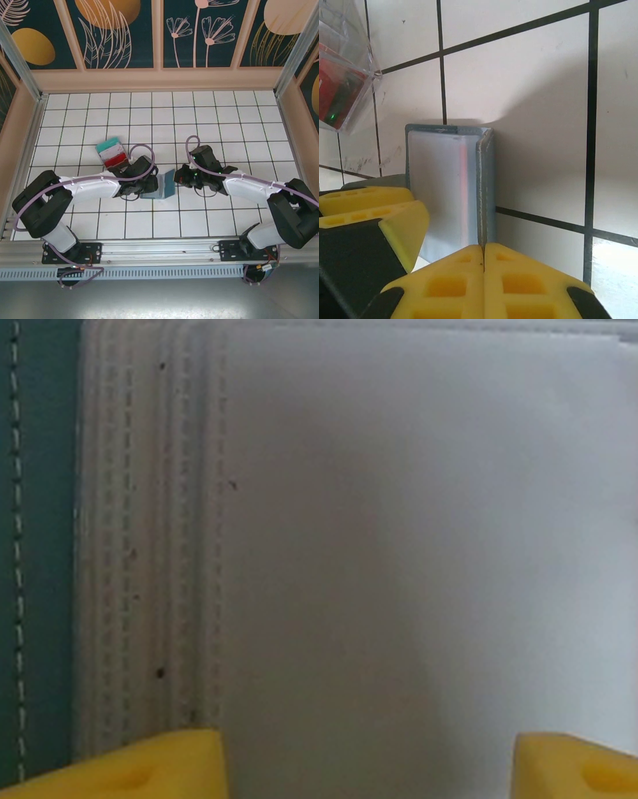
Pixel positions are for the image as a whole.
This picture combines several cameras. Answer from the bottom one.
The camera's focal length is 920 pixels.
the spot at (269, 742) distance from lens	3.9 in
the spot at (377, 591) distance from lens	3.9 in
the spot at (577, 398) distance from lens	4.0 in
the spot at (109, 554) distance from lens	3.8 in
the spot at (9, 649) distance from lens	3.9 in
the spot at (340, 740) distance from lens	4.0 in
